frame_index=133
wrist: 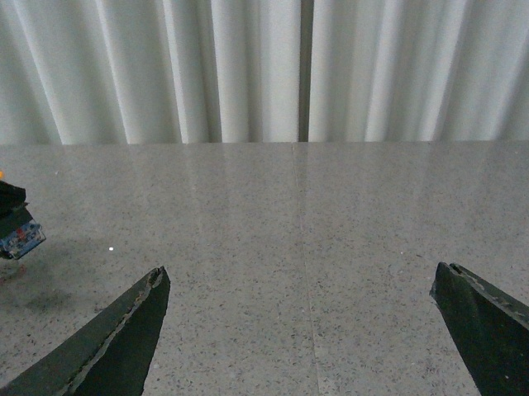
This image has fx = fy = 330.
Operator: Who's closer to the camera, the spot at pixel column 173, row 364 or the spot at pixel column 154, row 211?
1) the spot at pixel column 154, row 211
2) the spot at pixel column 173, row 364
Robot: 2
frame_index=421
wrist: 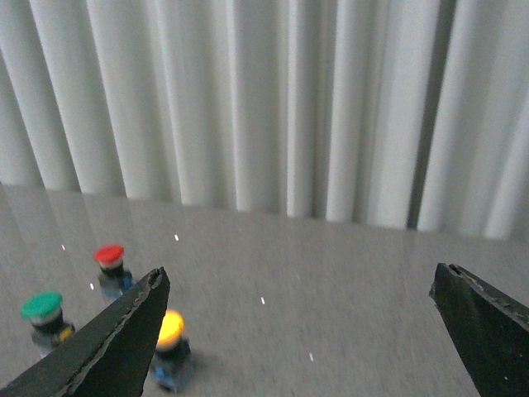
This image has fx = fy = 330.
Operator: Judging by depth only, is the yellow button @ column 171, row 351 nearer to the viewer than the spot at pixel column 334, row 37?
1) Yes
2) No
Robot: 1
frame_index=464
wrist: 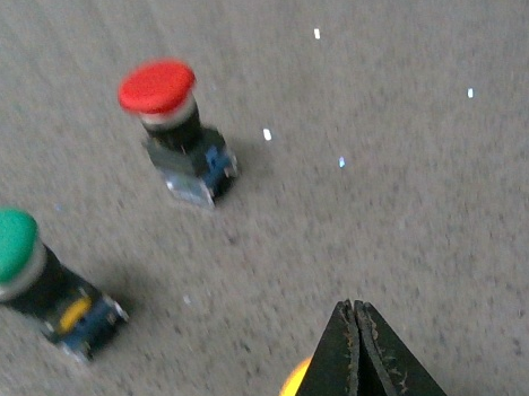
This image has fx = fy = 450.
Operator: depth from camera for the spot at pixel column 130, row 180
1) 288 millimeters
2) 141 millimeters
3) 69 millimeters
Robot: 1
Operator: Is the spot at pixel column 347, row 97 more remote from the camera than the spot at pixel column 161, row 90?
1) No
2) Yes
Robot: 2
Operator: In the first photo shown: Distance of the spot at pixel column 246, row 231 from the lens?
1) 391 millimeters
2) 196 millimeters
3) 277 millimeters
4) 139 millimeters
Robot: 1
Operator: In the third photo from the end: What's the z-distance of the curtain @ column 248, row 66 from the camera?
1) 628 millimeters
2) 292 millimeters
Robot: 1
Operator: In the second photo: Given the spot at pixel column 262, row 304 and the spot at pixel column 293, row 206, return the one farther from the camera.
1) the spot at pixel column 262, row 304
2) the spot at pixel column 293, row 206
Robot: 2
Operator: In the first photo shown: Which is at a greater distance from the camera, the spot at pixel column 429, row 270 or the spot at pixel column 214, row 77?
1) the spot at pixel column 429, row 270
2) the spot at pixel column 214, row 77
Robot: 2
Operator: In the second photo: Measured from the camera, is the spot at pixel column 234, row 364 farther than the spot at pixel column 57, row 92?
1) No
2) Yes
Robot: 1
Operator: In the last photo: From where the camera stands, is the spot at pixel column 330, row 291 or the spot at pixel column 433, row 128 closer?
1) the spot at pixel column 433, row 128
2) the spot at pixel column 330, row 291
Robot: 2
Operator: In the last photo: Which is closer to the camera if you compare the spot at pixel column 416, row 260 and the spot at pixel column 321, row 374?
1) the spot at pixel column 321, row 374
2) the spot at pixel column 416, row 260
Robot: 1
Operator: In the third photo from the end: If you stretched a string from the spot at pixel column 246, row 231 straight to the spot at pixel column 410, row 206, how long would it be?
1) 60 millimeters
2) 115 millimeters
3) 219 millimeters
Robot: 3
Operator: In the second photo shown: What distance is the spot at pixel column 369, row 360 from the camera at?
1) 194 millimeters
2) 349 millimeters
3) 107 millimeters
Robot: 2
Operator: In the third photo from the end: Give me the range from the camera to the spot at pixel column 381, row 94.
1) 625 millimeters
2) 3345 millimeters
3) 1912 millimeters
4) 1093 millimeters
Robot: 1
